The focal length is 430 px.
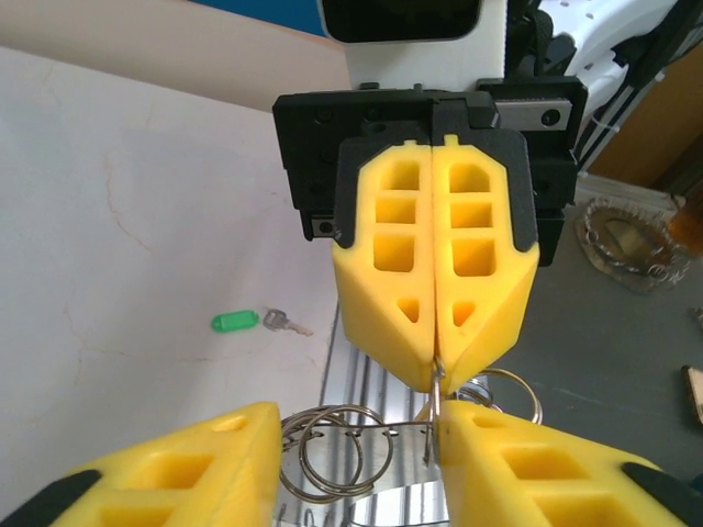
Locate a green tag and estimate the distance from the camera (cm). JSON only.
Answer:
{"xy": [236, 321], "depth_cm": 44.7}

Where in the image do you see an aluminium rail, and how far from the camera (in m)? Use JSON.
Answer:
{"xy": [363, 373], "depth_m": 0.447}

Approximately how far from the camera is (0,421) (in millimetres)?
353

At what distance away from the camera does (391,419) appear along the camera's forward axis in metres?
0.423

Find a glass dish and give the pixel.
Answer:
(627, 236)

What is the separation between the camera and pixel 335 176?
0.503 feet

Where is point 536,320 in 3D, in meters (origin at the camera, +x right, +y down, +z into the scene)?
(0.228, 0.071, 0.533)

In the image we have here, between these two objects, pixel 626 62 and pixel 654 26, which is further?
pixel 626 62

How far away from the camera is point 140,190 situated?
21.06 inches

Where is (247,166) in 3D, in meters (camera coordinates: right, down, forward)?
(-0.145, -0.134, 0.601)

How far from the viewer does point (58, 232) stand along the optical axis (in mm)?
475

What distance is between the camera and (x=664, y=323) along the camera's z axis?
22.49 inches

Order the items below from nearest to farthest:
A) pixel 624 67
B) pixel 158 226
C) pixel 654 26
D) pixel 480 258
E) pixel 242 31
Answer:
pixel 480 258, pixel 654 26, pixel 624 67, pixel 158 226, pixel 242 31

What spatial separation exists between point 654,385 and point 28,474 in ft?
2.078

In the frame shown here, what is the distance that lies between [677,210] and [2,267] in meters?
0.977

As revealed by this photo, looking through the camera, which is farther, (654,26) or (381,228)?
(654,26)

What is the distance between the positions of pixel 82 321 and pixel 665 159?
110.5 cm

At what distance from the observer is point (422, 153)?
12.0cm

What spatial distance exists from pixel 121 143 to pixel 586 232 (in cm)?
67.8

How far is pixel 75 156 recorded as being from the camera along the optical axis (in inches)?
21.59
